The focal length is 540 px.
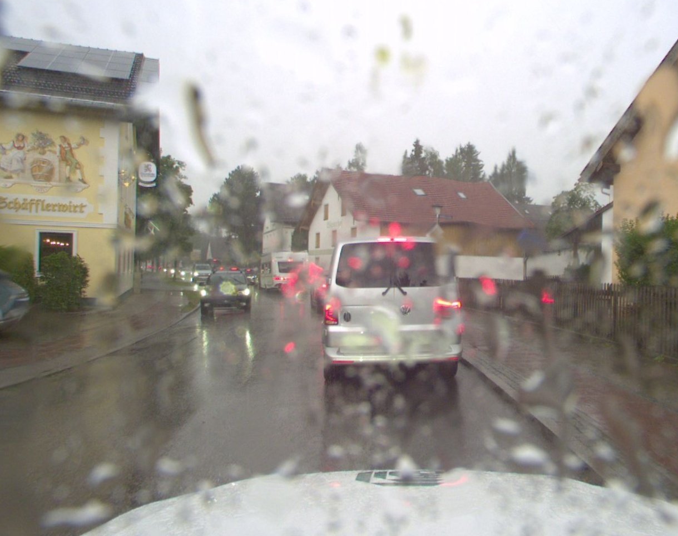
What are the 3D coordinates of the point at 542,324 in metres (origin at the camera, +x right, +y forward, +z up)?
(4.78, 12.14, -1.30)

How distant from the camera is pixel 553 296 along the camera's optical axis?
454 inches

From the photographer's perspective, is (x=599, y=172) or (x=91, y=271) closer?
(x=599, y=172)

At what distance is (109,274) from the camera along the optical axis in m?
19.5

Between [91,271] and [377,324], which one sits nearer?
[377,324]

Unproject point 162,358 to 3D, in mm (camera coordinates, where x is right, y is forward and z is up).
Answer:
(-3108, 10141, -1604)

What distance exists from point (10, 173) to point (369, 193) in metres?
26.4

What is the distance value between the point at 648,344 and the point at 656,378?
2.00 ft

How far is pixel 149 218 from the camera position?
35.3 metres

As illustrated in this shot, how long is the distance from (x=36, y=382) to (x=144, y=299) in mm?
17929

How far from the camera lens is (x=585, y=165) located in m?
13.6

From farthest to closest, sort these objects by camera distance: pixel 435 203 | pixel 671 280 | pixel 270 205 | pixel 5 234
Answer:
pixel 270 205
pixel 435 203
pixel 5 234
pixel 671 280

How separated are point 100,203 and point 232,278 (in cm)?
505

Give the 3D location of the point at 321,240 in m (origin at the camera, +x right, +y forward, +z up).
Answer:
(-1.27, 46.79, 2.30)

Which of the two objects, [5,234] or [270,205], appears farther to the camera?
[270,205]

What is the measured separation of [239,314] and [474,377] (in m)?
13.9

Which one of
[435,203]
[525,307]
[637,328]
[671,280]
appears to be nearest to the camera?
[671,280]

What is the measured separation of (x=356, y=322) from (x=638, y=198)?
32.4ft

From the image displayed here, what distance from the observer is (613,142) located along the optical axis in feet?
42.6

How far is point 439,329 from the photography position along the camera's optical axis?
6.70 metres

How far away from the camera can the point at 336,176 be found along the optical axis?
42.9 metres

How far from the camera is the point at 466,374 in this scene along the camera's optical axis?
6.58 metres

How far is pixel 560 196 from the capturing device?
107 ft
